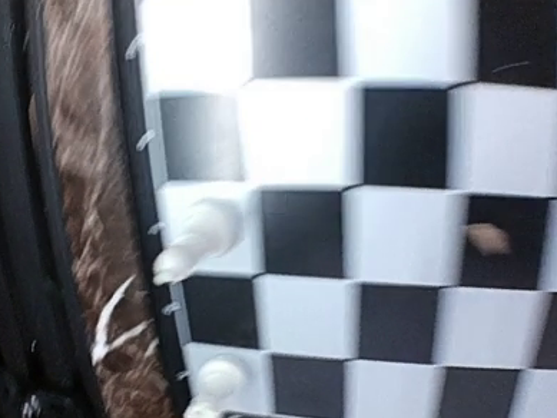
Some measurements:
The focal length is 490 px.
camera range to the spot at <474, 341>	6 inches
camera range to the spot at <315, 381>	7 inches
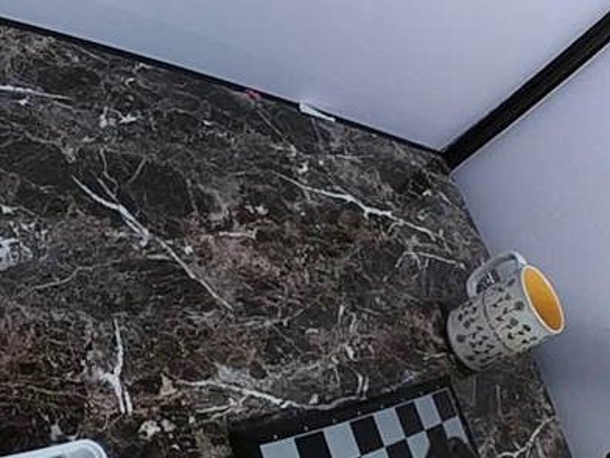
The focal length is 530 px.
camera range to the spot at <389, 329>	22 inches
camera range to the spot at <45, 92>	17 inches
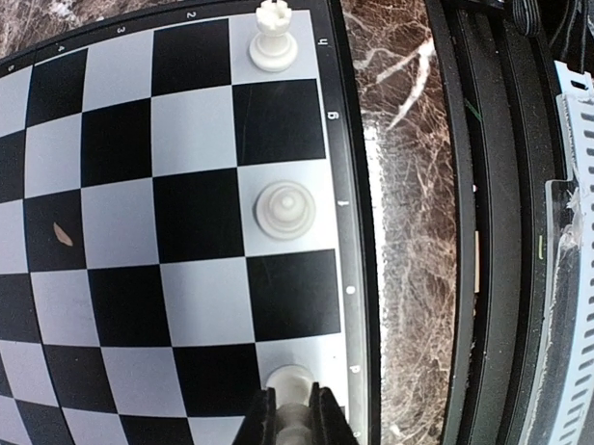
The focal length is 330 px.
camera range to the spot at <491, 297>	5 inches
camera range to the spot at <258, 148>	4 inches
